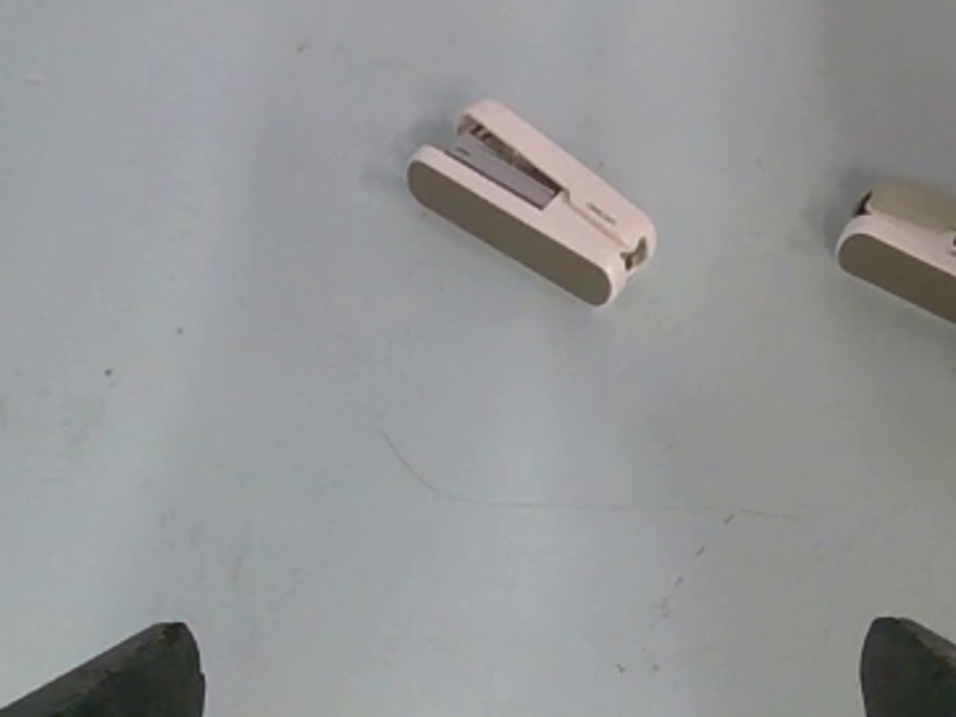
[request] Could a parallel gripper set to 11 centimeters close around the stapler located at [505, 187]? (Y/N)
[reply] Y
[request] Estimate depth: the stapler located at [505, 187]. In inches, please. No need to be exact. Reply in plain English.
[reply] The stapler located at [505, 187] sits 19 inches from the camera.
